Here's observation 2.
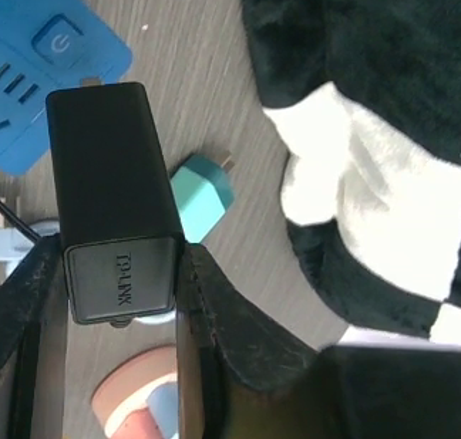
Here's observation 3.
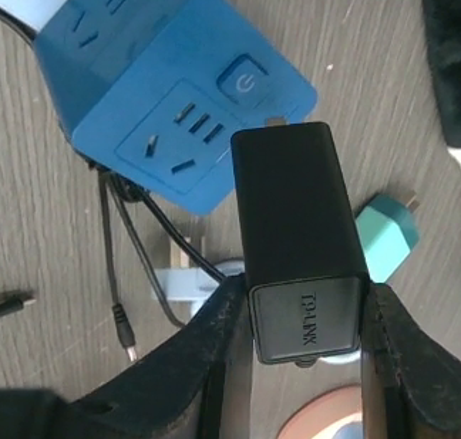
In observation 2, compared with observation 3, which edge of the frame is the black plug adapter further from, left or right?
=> right
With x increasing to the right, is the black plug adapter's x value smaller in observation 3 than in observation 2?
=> no
